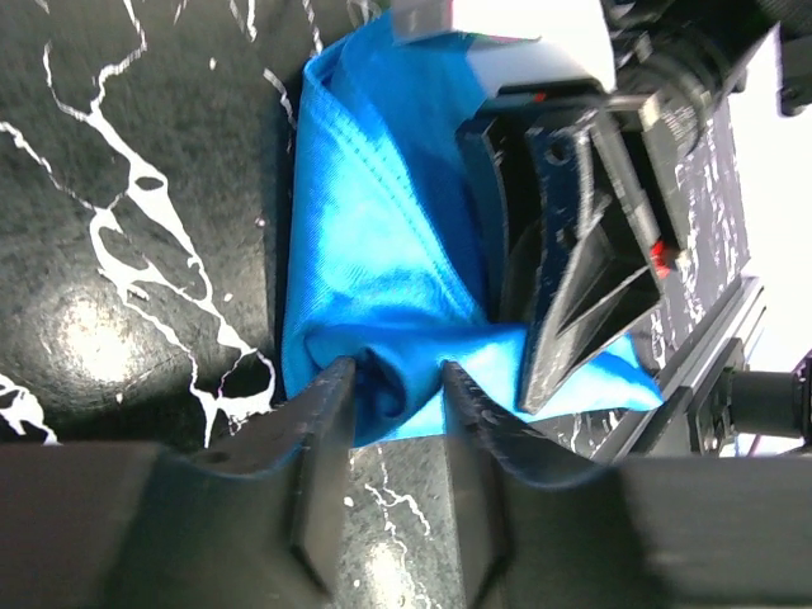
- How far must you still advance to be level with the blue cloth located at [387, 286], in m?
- About 0.043m, forward only.
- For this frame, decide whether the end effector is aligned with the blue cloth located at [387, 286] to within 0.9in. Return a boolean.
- true
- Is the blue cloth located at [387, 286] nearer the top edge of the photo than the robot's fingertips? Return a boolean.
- True.
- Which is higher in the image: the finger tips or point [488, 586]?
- The finger tips are higher in the image.
